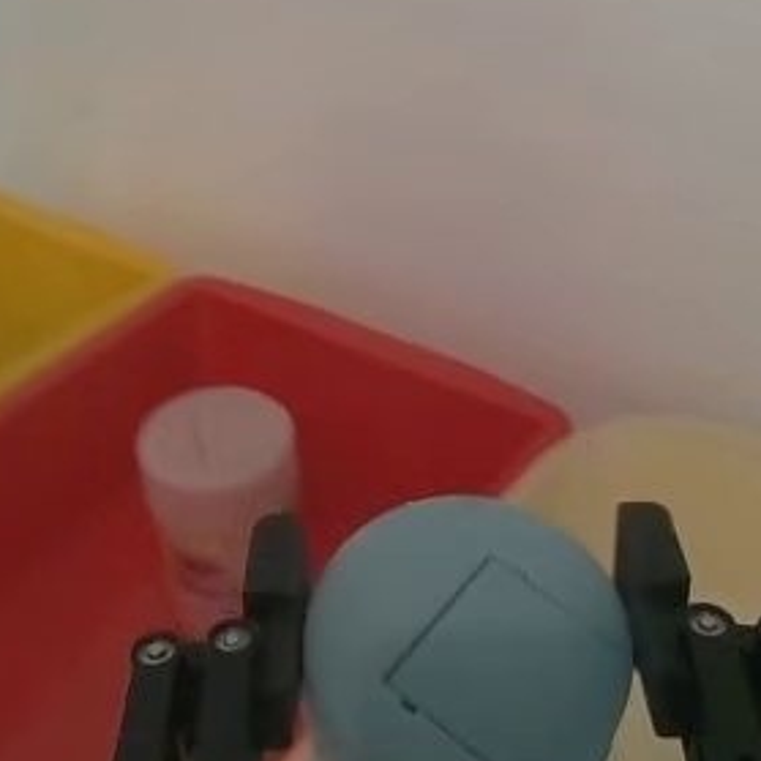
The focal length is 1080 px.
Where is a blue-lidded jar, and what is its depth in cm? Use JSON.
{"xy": [462, 642], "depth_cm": 15.2}
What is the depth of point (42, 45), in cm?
53.2
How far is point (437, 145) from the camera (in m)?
0.434
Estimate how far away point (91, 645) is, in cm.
37.5
